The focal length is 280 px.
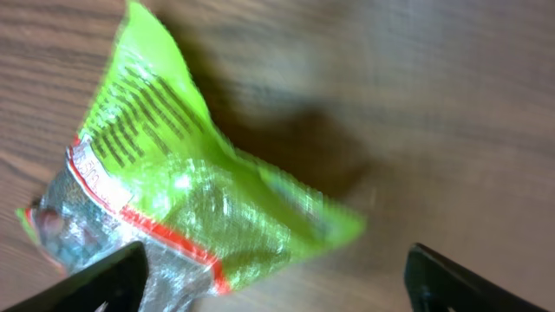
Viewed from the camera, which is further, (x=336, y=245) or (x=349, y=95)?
(x=336, y=245)

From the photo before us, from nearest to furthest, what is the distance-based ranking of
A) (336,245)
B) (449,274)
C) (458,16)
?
(449,274) → (458,16) → (336,245)

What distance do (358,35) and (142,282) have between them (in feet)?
0.427

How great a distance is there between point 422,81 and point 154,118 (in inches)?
4.78

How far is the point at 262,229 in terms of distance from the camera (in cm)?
11.7

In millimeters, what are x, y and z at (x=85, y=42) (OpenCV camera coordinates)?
(-102, -61, 149)

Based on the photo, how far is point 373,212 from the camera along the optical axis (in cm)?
15.2

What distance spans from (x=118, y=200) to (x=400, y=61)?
14.2 cm

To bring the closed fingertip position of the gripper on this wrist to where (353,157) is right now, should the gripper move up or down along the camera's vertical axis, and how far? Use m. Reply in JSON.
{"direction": "up", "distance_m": 0.034}

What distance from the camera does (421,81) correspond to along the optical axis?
0.417 ft

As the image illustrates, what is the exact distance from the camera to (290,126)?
145 millimetres

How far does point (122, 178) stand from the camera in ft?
0.410

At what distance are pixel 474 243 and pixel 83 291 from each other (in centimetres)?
17.3

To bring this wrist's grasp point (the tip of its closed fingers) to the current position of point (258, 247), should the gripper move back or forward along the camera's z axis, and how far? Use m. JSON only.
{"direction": "forward", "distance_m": 0.025}

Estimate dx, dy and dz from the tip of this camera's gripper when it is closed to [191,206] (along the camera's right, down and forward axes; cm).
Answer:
(-3.6, -1.3, 2.6)

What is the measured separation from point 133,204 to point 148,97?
0.160 feet

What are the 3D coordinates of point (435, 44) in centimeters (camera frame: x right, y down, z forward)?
(7.0, -4.8, 12.1)

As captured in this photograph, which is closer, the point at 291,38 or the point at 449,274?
the point at 449,274

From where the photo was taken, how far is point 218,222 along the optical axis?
4.72 inches

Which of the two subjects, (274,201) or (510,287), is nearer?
(274,201)

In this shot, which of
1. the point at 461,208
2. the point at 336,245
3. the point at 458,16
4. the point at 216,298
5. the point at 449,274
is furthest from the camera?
the point at 216,298

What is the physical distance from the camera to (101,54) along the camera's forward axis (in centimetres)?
15.0

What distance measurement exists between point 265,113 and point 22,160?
0.554 feet

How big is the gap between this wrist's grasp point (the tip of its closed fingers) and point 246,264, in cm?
3.5

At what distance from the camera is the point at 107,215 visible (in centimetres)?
13.2

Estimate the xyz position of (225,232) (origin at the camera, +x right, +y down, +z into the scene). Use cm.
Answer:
(-2.1, 3.3, 12.1)

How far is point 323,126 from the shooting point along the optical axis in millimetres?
142
